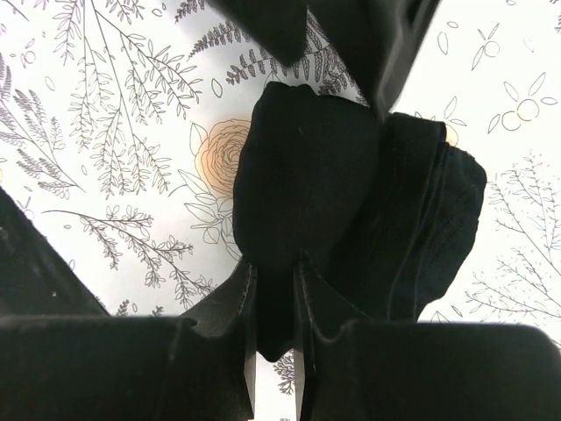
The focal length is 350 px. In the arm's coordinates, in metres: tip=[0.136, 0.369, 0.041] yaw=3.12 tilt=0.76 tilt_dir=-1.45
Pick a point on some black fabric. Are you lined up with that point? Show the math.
Black fabric: pixel (380, 202)
Where the gripper would land if lowered vertically: (277, 258)
Offset right in the picture ≈ 0.040 m
Offset up in the picture ≈ 0.026 m
Picture right, in the arm's axes = (cos(yaw), sin(yaw)) = (cos(3.12), sin(3.12)) = (-1.000, 0.022)
Picture up, in the arm's axes = (-sin(yaw), cos(yaw)) = (-0.022, -1.000)
Move = offset right * picture right + offset up * picture up = 0.040 * (-1.000, 0.022) + 0.026 * (-0.022, -1.000) = (-0.041, -0.025) m
New position = tip + move = (0.136, 0.369) + (-0.041, -0.025) = (0.095, 0.344) m
Length of the move = sqrt((-0.041)^2 + (-0.025)^2) = 0.048 m
Lined up (within 0.02 m)? 0.048 >= 0.02, so no
